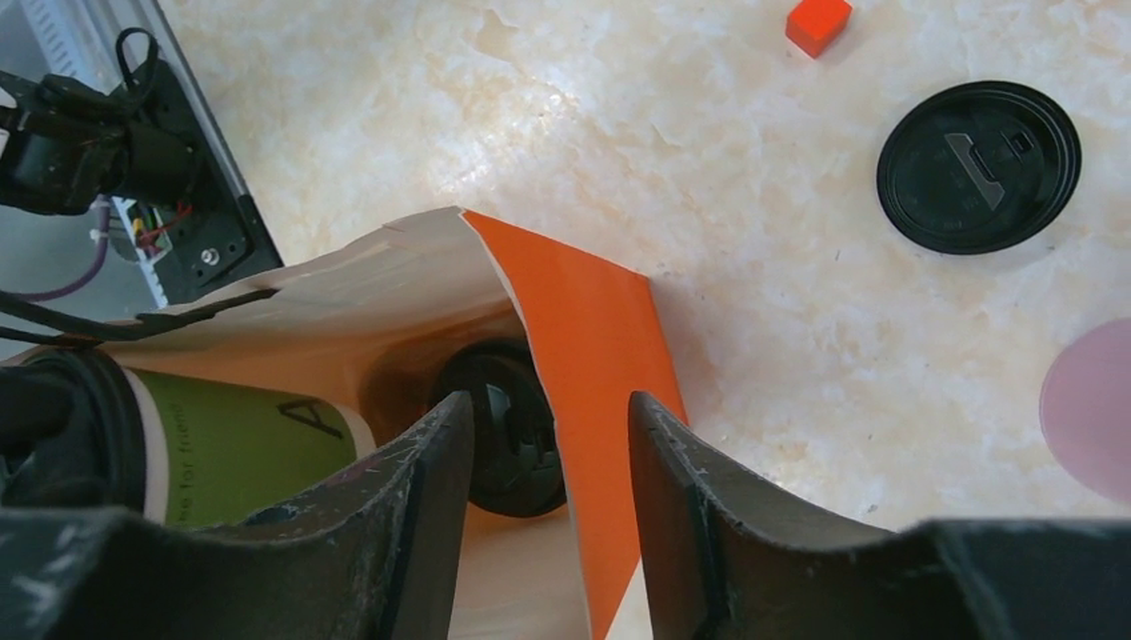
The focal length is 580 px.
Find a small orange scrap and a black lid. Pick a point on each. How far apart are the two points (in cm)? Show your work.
Small orange scrap: pixel (814, 36), depth ≈ 33.1 cm
Black lid: pixel (979, 159), depth ≈ 31.9 cm
Offset in the image plane ≈ 11.5 cm
Depth offset = 33.1 - 31.9 = 1.2 cm
Straight-line distance = √(offset in the image plane² + depth offset²) = √(11.5² + 1.2²) = 11.6 cm
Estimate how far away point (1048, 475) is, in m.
0.327
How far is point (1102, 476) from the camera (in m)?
0.316
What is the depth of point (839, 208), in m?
0.354
